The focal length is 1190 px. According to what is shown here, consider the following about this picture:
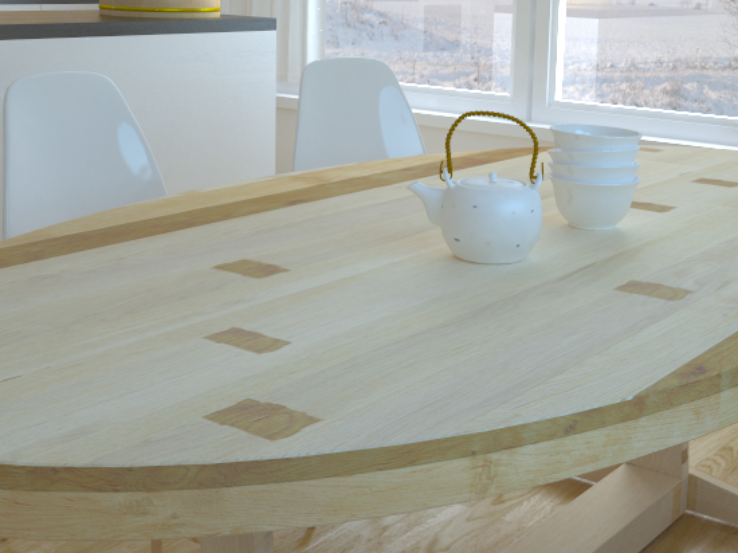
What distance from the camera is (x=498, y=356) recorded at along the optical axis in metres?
1.28

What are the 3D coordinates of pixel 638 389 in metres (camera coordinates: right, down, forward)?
(0.27, 0.11, 1.19)

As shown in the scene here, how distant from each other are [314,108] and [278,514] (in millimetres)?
1994

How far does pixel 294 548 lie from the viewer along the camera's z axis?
2421mm

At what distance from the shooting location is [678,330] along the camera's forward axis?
1.38 metres

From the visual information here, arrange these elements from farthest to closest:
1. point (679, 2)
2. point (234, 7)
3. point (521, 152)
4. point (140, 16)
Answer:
point (234, 7) > point (679, 2) > point (140, 16) > point (521, 152)

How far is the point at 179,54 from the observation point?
141 inches

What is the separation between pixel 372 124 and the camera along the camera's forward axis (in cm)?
304

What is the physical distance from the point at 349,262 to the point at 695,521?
4.04 ft

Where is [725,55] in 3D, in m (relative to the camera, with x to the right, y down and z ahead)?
(1.26, -0.78, 4.06)

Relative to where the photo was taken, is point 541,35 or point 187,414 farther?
point 541,35

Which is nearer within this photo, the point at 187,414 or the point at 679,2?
the point at 187,414

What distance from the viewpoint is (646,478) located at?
2493 mm

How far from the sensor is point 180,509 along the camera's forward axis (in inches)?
40.6

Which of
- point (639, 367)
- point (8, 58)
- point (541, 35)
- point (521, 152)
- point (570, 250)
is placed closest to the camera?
point (639, 367)

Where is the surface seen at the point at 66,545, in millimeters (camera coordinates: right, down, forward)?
(-582, 516, 2441)

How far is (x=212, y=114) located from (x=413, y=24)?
1.45m

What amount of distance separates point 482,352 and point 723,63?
3.11 meters

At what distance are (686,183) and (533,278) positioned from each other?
0.85m

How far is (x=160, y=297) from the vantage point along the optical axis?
58.8 inches

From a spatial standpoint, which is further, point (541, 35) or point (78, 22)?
point (541, 35)

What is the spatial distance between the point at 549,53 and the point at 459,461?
3.59 metres

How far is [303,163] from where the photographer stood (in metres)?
2.91
